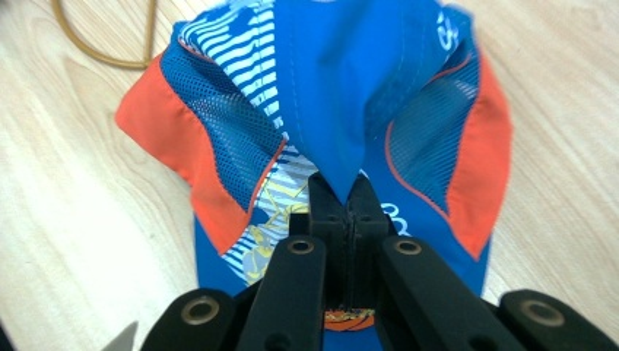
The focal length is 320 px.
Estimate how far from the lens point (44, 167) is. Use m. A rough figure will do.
0.21 meters
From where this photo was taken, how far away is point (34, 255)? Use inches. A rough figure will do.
8 inches
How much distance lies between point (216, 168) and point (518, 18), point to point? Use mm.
216 millimeters
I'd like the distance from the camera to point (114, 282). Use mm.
199 millimeters
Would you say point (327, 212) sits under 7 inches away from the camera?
yes
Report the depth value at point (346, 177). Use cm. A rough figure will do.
9 centimeters
